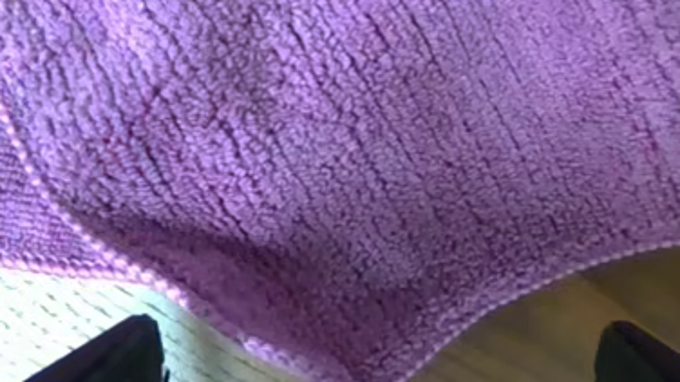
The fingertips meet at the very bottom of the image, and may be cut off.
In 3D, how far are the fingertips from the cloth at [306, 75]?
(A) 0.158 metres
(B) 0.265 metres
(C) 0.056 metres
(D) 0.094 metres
(C)
